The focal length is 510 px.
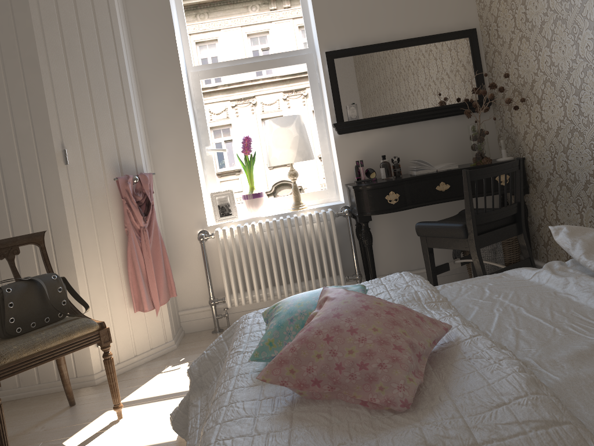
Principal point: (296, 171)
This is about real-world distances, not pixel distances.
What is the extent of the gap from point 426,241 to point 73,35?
91.1 inches

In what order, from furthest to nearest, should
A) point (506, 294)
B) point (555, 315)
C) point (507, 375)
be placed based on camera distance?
point (506, 294) → point (555, 315) → point (507, 375)

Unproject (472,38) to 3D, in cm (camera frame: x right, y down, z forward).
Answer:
(121, -92, 353)

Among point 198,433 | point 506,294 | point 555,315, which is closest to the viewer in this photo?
point 555,315

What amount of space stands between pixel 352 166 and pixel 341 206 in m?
0.29

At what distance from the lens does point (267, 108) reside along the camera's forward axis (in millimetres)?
3746

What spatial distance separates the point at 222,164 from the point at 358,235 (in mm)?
1110

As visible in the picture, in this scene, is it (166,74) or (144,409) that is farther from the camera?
(166,74)

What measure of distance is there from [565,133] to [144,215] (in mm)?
2416

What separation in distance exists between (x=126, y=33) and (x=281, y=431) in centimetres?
291

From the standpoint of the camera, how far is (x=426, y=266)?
2.84 meters

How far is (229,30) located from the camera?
3761mm

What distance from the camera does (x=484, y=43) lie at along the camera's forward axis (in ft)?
11.5

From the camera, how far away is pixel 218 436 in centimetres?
105

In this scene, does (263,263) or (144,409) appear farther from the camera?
(263,263)

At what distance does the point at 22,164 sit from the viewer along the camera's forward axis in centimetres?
280

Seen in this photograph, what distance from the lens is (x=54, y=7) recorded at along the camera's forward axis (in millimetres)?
2887

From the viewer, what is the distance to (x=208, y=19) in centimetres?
375

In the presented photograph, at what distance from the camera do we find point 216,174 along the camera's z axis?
3739mm

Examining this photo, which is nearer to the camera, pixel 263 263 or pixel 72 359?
pixel 72 359

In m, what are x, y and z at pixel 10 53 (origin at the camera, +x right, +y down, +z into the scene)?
(-1.56, -0.64, 2.79)

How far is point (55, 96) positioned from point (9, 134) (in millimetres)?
318

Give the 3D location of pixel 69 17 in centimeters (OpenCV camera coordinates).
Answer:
(-131, -88, 294)
